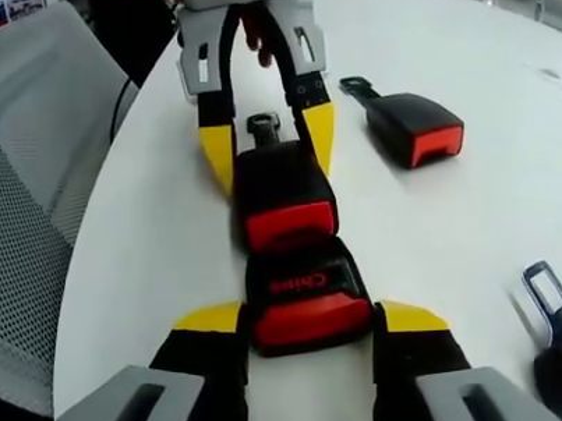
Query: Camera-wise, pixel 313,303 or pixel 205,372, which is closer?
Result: Pixel 313,303 and pixel 205,372 differ in depth, and the closer of them is pixel 205,372.
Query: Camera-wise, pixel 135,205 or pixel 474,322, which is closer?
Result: Pixel 135,205 and pixel 474,322 differ in depth, and the closer of them is pixel 474,322.
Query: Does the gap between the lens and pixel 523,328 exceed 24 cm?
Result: No
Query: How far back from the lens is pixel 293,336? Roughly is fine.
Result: Pixel 293,336 has a depth from the camera of 11 cm.
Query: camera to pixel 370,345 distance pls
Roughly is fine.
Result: Pixel 370,345 appears at a camera distance of 12 cm.
